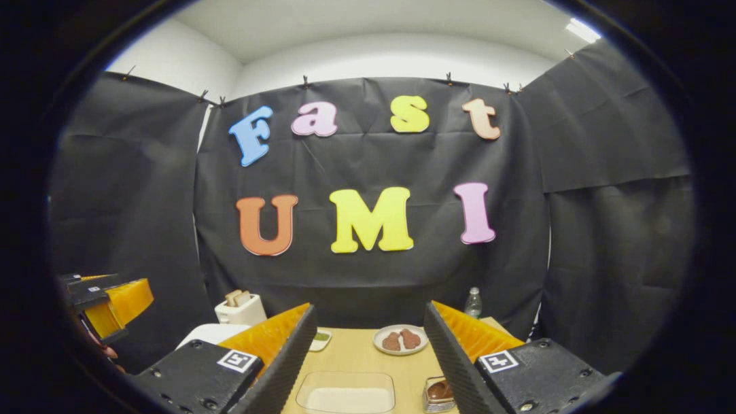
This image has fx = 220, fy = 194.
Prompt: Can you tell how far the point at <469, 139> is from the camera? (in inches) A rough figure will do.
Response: 40 inches.

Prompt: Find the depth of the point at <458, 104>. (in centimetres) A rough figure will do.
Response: 107 centimetres.

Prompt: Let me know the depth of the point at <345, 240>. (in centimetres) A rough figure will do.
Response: 95 centimetres.

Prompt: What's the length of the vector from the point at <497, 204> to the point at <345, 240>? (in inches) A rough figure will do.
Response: 30 inches.

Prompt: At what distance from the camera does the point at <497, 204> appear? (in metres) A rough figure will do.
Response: 0.93 metres.

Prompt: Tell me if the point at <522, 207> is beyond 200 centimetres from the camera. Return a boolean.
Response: False

